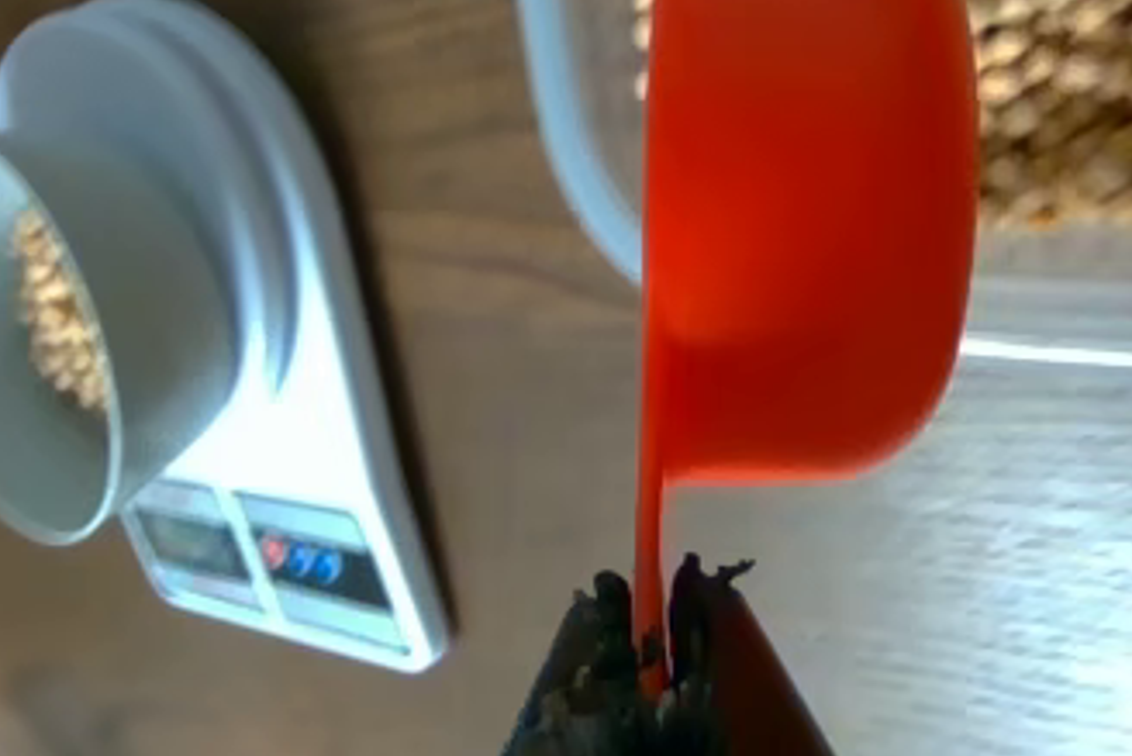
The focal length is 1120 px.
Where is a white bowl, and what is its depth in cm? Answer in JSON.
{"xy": [56, 464], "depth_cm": 34.6}
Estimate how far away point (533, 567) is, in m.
0.331
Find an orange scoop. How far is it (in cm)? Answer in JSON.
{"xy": [816, 112], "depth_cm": 9.4}
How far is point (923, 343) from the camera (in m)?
0.097
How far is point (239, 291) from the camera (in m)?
0.310
